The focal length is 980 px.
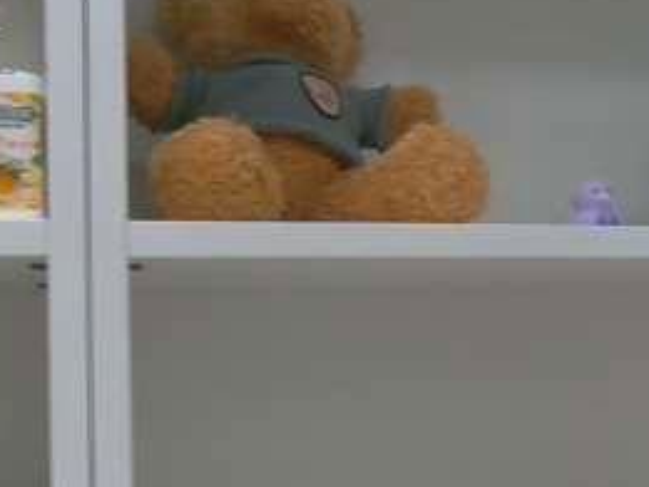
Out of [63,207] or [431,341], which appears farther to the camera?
[431,341]

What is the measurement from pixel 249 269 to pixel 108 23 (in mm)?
156

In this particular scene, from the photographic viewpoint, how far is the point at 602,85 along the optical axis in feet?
2.743

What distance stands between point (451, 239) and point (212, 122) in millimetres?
140

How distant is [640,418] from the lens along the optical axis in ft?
2.643

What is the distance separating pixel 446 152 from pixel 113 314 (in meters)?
0.216

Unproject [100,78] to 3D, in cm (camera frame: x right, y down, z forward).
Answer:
(-11.1, -8.1, 48.7)

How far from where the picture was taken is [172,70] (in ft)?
2.094

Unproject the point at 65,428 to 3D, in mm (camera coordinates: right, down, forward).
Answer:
(-124, 89, 462)

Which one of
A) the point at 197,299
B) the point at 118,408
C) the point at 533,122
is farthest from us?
the point at 533,122

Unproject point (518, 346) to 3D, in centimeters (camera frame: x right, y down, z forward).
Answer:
(15.6, 8.4, 78.4)

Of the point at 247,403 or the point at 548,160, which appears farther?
the point at 548,160

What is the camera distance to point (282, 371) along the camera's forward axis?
2.410 ft

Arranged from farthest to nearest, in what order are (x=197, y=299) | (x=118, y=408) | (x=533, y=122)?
(x=533, y=122) → (x=197, y=299) → (x=118, y=408)

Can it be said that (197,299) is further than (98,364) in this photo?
Yes

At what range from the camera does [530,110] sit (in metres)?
0.816

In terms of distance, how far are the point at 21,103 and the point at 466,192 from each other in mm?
249

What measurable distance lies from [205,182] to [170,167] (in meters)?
0.020

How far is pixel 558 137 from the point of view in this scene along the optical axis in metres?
0.821

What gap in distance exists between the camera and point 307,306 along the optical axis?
0.744 m

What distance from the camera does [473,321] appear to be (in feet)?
2.546

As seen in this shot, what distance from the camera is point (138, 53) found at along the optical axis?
0.631 metres

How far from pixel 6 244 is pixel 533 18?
519 mm
